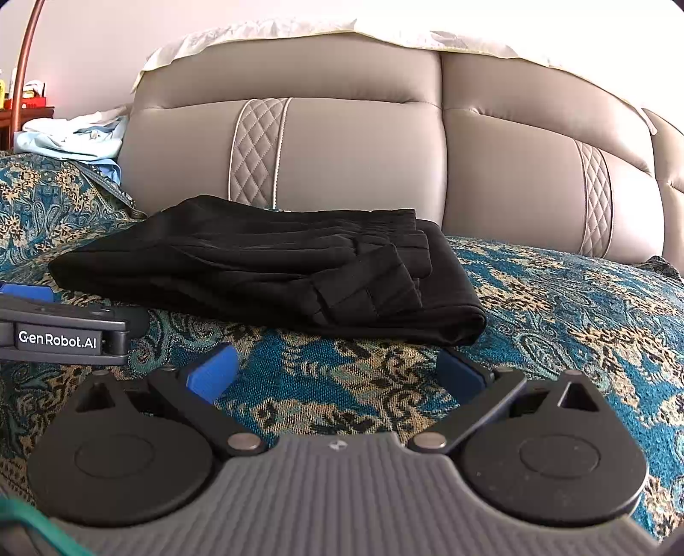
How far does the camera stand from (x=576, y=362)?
148 millimetres

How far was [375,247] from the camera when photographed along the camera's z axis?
17.5 cm

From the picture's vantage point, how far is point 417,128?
501 millimetres

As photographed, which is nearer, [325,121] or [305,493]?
[305,493]

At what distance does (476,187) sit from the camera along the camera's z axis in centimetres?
49.9

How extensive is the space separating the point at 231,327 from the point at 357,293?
0.074m

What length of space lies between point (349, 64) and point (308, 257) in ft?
1.657

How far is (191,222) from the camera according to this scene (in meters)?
0.300

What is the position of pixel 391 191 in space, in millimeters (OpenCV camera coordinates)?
(84, -130, 500)

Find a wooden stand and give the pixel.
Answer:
[26,111]

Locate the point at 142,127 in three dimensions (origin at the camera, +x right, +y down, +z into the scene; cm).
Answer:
(-41.3, -30.3, 52.5)

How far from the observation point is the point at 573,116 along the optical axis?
0.475 metres

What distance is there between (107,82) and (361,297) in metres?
1.192

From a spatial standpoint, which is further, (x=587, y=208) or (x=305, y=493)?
(x=587, y=208)

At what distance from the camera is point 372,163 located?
49.4 centimetres

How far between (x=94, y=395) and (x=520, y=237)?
58.6 centimetres

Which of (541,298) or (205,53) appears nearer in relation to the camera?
(541,298)

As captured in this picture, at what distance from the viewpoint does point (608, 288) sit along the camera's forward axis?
0.246 m
